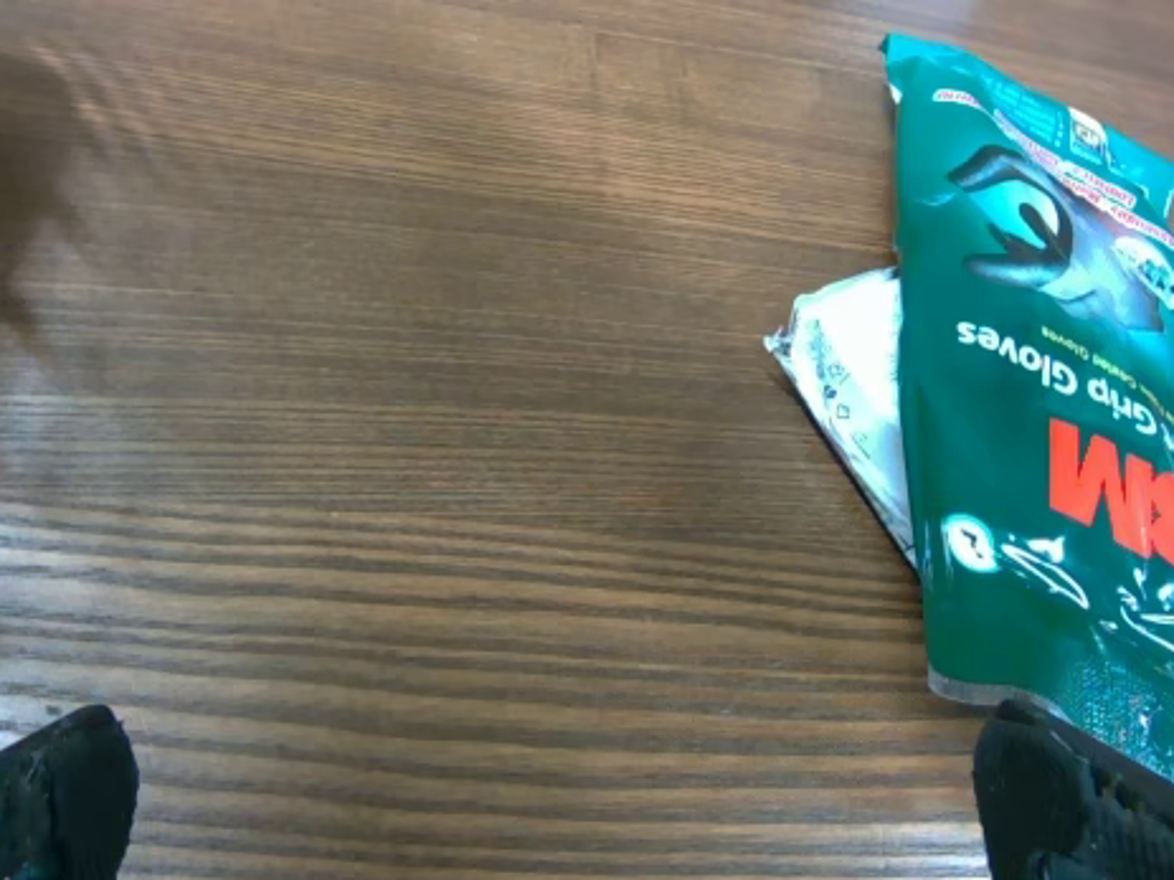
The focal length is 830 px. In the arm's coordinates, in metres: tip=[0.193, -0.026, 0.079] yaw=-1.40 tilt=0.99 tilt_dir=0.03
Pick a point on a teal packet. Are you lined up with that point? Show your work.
Teal packet: at (1119, 609)
Spot straight below the gripper: (456, 834)
Error right in the image ~ 0.160 m
Error up in the image ~ 0.054 m
Image right, in the arm's axes = (cos(yaw), sin(yaw)) = (cos(-1.40), sin(-1.40)) = (0.170, -0.985)
Image up, in the arm's axes = (-sin(yaw), cos(yaw)) = (0.985, 0.170)
Move = error right * image right + error up * image up = 0.160 * (0.170, -0.985) + 0.054 * (0.985, 0.170) = (0.080, -0.148) m
Target = tip + move = (0.193, -0.026) + (0.080, -0.148) = (0.273, -0.174) m
Distance to move = sqrt(0.080**2 + (-0.148)**2) = 0.168 m
Lined up (within 0.02 m)? 0.168 >= 0.02, so no
